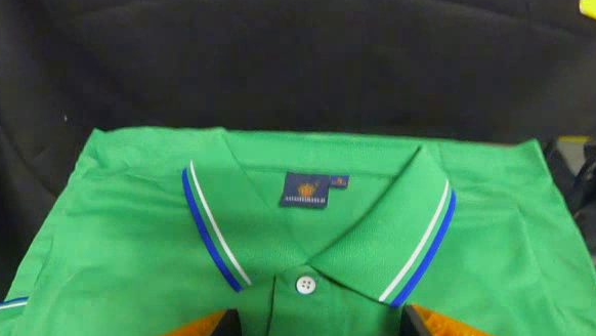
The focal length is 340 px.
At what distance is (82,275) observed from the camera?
0.557 feet

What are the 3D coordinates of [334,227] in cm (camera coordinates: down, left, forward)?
(4.0, -2.1, 19.2)

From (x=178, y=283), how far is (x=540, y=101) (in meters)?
0.874

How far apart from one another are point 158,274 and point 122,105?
656 mm

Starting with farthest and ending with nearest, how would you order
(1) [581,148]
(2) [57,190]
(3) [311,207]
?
(2) [57,190], (1) [581,148], (3) [311,207]

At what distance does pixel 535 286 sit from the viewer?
14.3cm

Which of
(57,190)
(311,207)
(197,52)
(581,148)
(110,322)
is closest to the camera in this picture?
(110,322)

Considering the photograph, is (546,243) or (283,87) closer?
(546,243)

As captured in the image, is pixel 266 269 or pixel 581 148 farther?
pixel 581 148

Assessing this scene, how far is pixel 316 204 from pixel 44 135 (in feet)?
2.956

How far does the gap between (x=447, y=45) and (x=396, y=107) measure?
0.635 feet

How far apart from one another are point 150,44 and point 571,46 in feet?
3.092

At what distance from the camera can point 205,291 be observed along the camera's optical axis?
16.4cm

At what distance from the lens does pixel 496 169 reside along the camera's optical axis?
0.220 m

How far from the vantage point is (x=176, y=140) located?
261 mm

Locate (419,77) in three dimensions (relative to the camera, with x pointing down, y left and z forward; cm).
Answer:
(-22.1, -25.2, 65.0)

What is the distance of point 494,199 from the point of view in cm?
19.7

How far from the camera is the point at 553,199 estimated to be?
0.193 meters

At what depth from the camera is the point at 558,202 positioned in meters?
0.190

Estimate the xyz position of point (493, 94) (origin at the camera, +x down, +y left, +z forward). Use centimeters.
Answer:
(-20.1, -44.7, 66.6)

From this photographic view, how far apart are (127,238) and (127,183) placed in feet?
0.182

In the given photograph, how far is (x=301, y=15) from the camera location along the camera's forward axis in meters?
0.559
